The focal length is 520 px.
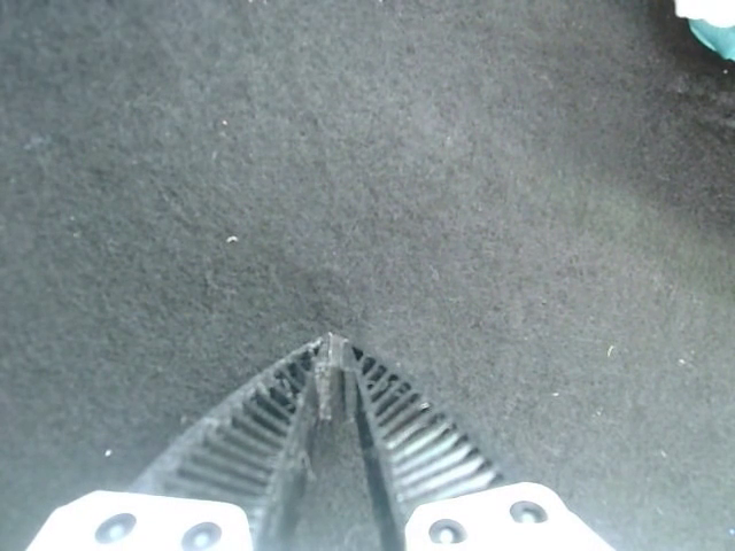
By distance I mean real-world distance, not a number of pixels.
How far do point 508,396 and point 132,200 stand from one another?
4.10 inches

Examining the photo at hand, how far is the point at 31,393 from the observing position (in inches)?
4.67

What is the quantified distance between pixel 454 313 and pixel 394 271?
0.062 feet

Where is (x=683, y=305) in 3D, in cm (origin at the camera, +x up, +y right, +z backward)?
(-1.0, 8.8, -14.3)

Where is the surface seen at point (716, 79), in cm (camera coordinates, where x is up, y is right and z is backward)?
(5.5, 10.3, -15.2)

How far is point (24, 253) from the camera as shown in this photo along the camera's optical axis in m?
0.12

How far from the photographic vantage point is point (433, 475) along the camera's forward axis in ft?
0.28

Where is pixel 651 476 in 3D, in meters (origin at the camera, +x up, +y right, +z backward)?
(-0.054, 0.075, -0.136)

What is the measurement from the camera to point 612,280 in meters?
0.14

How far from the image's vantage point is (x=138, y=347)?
123mm

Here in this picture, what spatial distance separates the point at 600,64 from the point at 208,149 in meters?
0.11

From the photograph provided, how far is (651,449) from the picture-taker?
0.14 metres

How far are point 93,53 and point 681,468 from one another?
7.19 inches

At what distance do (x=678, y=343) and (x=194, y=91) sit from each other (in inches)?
5.59

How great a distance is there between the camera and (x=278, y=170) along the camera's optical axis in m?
0.13

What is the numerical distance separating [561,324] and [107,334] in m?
0.11

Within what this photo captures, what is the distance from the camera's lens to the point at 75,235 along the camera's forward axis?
122 millimetres

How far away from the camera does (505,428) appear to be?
132 millimetres
